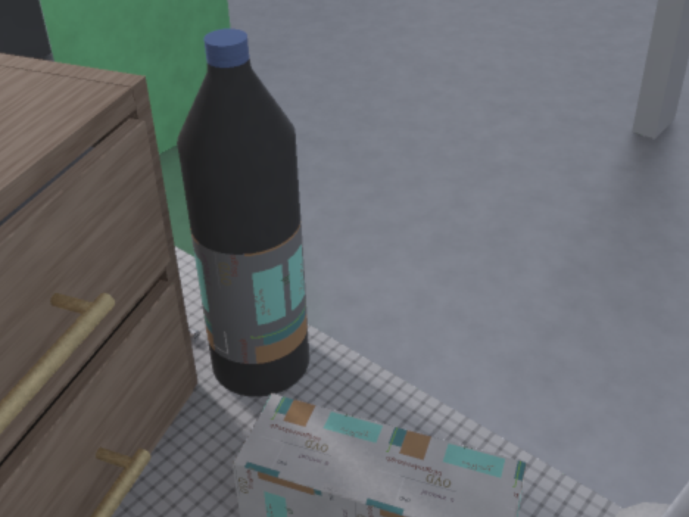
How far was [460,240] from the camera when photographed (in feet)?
6.34

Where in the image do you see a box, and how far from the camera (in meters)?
(382, 495), 0.556 meters

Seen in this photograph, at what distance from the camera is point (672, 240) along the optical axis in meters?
1.92

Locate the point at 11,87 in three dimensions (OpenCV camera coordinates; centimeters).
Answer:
(-22.2, -11.4, 53.4)

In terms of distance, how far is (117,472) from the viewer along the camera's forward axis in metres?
0.60

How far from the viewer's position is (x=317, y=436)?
1.949 feet

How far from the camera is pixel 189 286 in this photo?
2.715 feet

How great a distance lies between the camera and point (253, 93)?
0.56m

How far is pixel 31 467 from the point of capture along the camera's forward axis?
0.50 meters

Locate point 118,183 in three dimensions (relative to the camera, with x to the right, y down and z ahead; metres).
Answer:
(-0.145, -0.048, 0.520)

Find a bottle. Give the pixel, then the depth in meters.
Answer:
[245,223], 0.598 meters

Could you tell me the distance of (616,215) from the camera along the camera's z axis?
199.6cm
